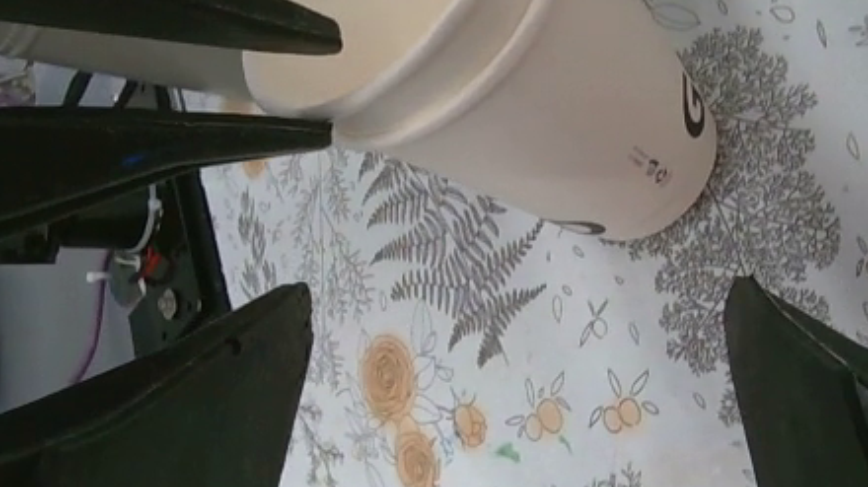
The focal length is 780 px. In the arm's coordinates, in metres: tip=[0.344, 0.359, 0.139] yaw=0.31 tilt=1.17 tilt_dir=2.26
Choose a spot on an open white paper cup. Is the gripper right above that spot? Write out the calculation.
Open white paper cup: at (565, 75)
Where the gripper would land: (780, 309)
Error right in the image ≈ -0.003 m
Error up in the image ≈ 0.050 m
Image right, in the arm's axes = (cos(yaw), sin(yaw)) = (cos(0.31), sin(0.31)) = (0.952, 0.305)
Image up, in the arm's axes = (-sin(yaw), cos(yaw)) = (-0.305, 0.952)
Move = error right * image right + error up * image up = -0.003 * (0.952, 0.305) + 0.050 * (-0.305, 0.952) = (-0.018, 0.047) m
Goal = tip + move = (0.344, 0.359) + (-0.018, 0.047) = (0.326, 0.406) m
Length of the move = sqrt((-0.018)^2 + 0.047^2) = 0.050 m
Lined up (within 0.02 m)? 0.050 >= 0.02, so no
